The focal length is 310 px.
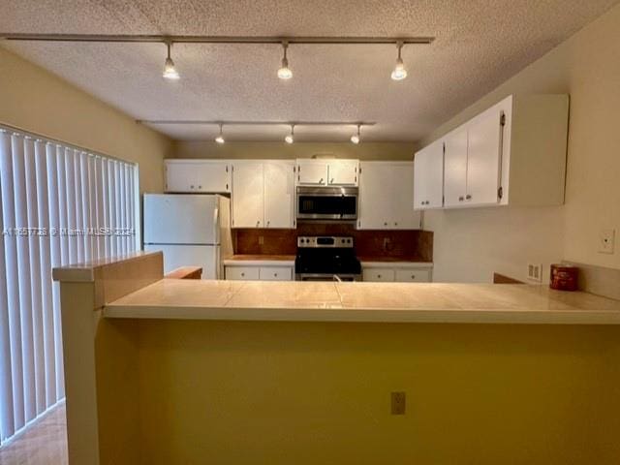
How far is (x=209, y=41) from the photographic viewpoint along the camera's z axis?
5.74ft

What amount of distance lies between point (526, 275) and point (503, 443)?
1.02 meters

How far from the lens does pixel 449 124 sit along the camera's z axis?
127 inches

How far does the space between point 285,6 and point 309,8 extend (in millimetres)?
114

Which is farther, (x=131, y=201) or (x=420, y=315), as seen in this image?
(x=131, y=201)

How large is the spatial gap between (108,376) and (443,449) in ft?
5.40

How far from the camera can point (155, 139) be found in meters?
3.76

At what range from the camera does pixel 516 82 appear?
7.12ft

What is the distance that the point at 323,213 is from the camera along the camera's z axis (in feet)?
12.8

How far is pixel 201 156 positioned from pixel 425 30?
11.1ft

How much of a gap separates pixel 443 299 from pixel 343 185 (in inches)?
107

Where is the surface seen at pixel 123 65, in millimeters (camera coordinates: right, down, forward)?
(-1231, -1103, 2078)

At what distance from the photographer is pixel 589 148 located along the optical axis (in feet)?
5.18

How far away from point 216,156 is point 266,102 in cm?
184

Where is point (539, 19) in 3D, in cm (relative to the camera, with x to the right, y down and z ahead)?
(114, -106, 157)

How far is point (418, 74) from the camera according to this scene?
2.18 meters

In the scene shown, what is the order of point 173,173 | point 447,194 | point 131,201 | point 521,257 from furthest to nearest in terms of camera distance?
point 173,173, point 131,201, point 447,194, point 521,257

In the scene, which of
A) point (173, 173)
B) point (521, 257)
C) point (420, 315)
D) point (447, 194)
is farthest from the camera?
point (173, 173)

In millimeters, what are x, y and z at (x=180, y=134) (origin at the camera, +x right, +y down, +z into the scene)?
(-1604, -1220, 3906)

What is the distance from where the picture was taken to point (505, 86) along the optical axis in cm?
230

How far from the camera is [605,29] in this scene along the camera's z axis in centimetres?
151

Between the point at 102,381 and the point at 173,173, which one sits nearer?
the point at 102,381

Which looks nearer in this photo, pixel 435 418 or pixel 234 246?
pixel 435 418
